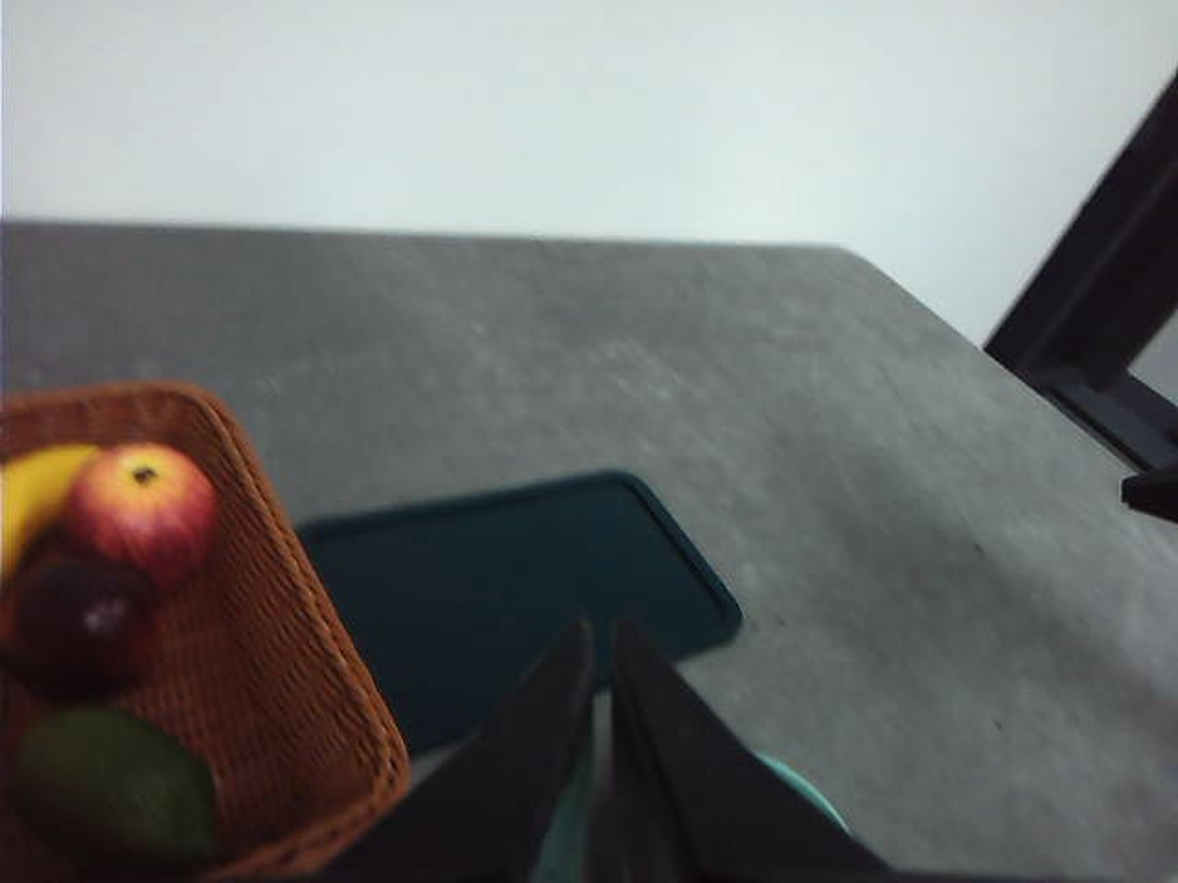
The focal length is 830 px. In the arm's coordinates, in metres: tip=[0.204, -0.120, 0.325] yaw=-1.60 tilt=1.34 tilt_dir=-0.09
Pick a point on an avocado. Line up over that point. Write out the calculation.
Avocado: at (116, 790)
Where the gripper would land: below the image
Offset right in the image ≈ -0.126 m
Offset up in the image ≈ 0.106 m
Image right, in the arm's axes = (cos(yaw), sin(yaw)) = (cos(-1.60), sin(-1.60)) = (-0.029, -1.000)
Image up, in the arm's axes = (-sin(yaw), cos(yaw)) = (1.000, -0.029)
Move = offset right * image right + offset up * image up = -0.126 * (-0.029, -1.000) + 0.106 * (1.000, -0.029) = (0.110, 0.123) m
Goal = tip + move = (0.204, -0.120) + (0.110, 0.123) = (0.314, 0.003) m
Length of the move = sqrt(0.110^2 + 0.123^2) = 0.165 m
Lined up already (within 0.02 m)? 0.165 >= 0.02, so no
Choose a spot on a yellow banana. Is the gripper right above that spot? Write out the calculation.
Yellow banana: at (37, 493)
Where the gripper would land: below the image
Offset right in the image ≈ -0.224 m
Offset up in the image ≈ 0.241 m
Image right, in the arm's axes = (cos(yaw), sin(yaw)) = (cos(-1.60), sin(-1.60)) = (-0.029, -1.000)
Image up, in the arm's axes = (-sin(yaw), cos(yaw)) = (1.000, -0.029)
Move = offset right * image right + offset up * image up = -0.224 * (-0.029, -1.000) + 0.241 * (1.000, -0.029) = (0.247, 0.217) m
Goal = tip + move = (0.204, -0.120) + (0.247, 0.217) = (0.451, 0.097) m
Length of the move = sqrt(0.247^2 + 0.217^2) = 0.329 m
Lined up (within 0.02 m)? 0.329 >= 0.02, so no
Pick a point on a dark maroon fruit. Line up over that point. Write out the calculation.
Dark maroon fruit: at (80, 624)
Where the gripper would land: below the image
Offset right in the image ≈ -0.167 m
Offset up in the image ≈ 0.165 m
Image right, in the arm's axes = (cos(yaw), sin(yaw)) = (cos(-1.60), sin(-1.60)) = (-0.029, -1.000)
Image up, in the arm's axes = (-sin(yaw), cos(yaw)) = (1.000, -0.029)
Move = offset right * image right + offset up * image up = -0.167 * (-0.029, -1.000) + 0.165 * (1.000, -0.029) = (0.170, 0.162) m
Goal = tip + move = (0.204, -0.120) + (0.170, 0.162) = (0.374, 0.042) m
Length of the move = sqrt(0.170^2 + 0.162^2) = 0.235 m
Lined up already (within 0.02 m)? 0.235 >= 0.02, so no
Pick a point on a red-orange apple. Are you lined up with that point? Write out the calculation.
Red-orange apple: at (140, 514)
Where the gripper would land: below the image
Offset right in the image ≈ -0.167 m
Offset up in the image ≈ 0.221 m
Image right, in the arm's axes = (cos(yaw), sin(yaw)) = (cos(-1.60), sin(-1.60)) = (-0.029, -1.000)
Image up, in the arm's axes = (-sin(yaw), cos(yaw)) = (1.000, -0.029)
Move = offset right * image right + offset up * image up = -0.167 * (-0.029, -1.000) + 0.221 * (1.000, -0.029) = (0.226, 0.161) m
Goal = tip + move = (0.204, -0.120) + (0.226, 0.161) = (0.430, 0.041) m
Length of the move = sqrt(0.226^2 + 0.161^2) = 0.277 m
Lined up (within 0.02 m)? 0.277 >= 0.02, so no
